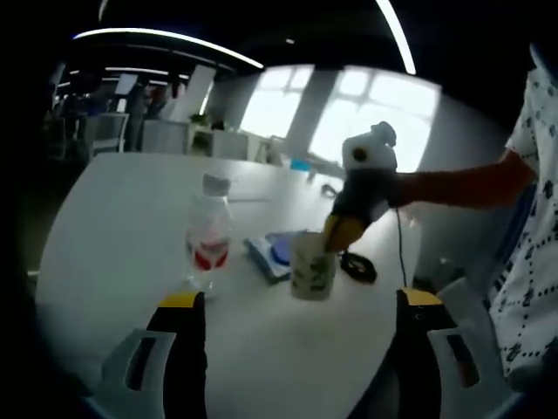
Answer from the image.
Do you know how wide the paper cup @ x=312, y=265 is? Just about 5.2 centimeters.
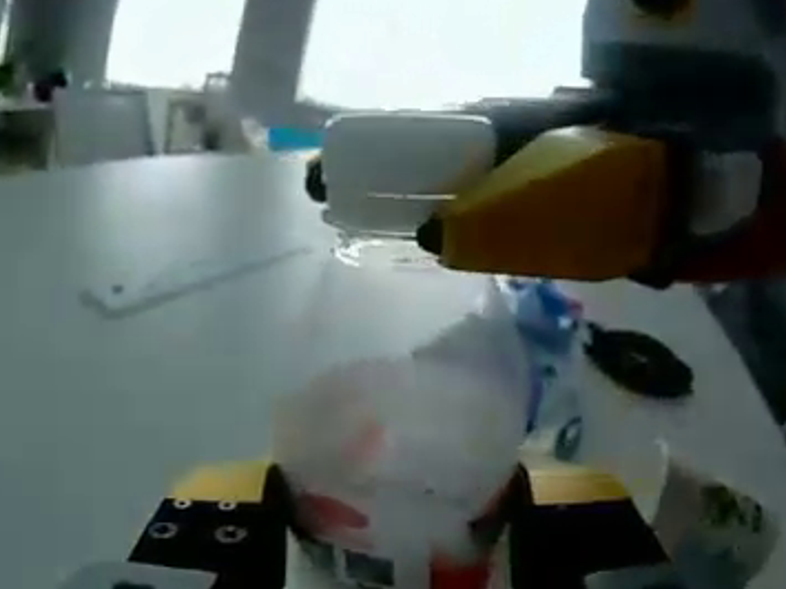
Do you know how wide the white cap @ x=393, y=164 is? Just about 2.9 centimeters.
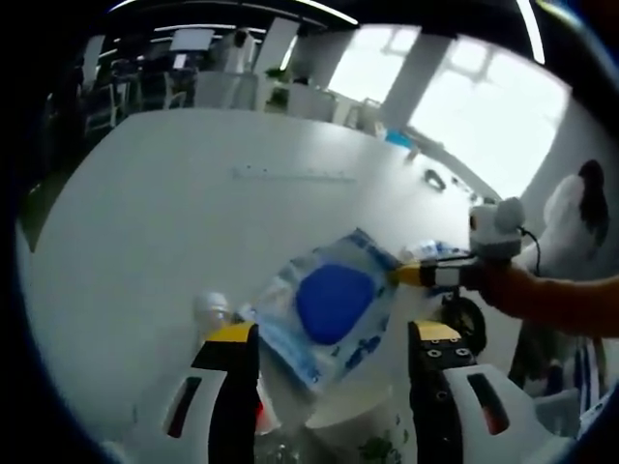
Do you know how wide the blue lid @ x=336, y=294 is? Just about 7.6 centimeters.
